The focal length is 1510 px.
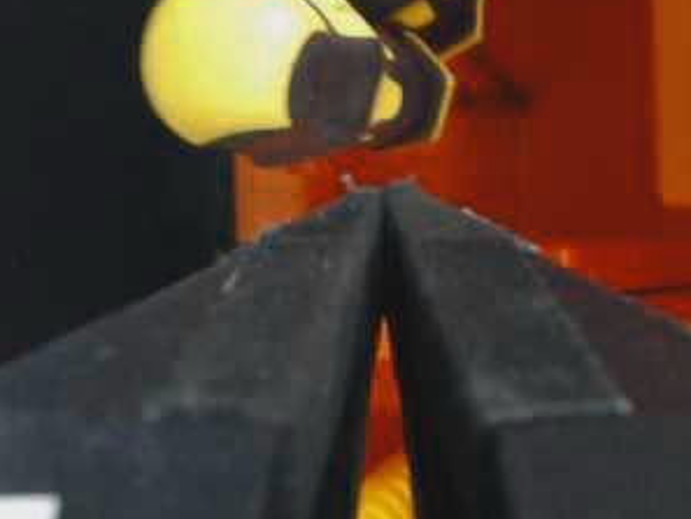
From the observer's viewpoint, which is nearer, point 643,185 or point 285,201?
point 285,201

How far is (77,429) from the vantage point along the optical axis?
8.5 centimetres

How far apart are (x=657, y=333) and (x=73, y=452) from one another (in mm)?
40

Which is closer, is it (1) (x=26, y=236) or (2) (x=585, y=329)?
(2) (x=585, y=329)

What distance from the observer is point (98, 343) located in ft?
0.329

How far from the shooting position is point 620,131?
16.63 inches

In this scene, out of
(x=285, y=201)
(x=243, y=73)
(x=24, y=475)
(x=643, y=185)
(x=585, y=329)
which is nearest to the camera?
(x=24, y=475)

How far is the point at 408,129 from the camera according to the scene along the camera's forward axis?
0.281 metres

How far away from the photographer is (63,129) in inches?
17.63

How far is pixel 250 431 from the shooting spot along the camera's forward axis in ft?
0.278

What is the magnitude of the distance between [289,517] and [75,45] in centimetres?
37.5

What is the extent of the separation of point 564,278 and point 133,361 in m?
0.037

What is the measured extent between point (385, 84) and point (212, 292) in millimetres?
148

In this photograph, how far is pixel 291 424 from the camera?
0.091 m

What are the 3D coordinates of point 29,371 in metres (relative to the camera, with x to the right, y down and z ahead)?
(-0.020, 0.007, 0.096)

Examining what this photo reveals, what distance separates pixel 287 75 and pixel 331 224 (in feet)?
0.298

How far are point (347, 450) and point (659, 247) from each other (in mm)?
232

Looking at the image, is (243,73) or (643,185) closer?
(243,73)

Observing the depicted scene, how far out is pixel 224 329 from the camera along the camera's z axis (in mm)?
103

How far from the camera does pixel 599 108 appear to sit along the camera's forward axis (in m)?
0.425

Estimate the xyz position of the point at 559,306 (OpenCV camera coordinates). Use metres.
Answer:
(0.015, 0.003, 0.108)

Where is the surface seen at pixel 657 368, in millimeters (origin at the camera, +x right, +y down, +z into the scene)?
(19, 7, 93)

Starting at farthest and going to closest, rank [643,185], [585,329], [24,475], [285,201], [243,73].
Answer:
[643,185], [285,201], [243,73], [585,329], [24,475]
